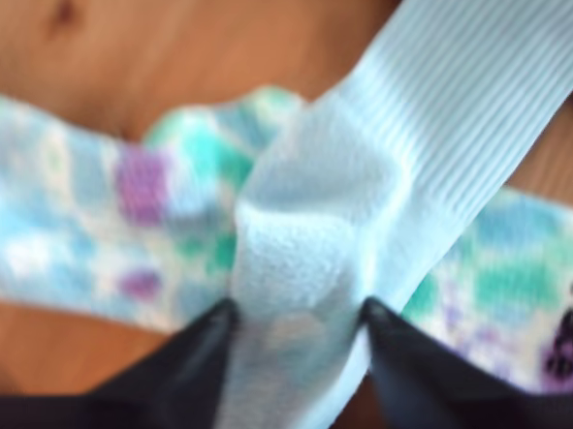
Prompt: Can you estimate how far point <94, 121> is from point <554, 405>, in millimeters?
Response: It comes to 157 mm.

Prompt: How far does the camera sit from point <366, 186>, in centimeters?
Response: 12.6 cm from the camera.

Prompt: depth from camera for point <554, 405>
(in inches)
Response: Approximately 2.2 in.

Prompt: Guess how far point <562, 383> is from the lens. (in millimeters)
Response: Its depth is about 139 mm.

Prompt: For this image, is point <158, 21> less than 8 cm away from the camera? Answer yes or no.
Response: No

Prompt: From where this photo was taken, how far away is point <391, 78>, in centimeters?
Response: It's roughly 13.6 cm from the lens.

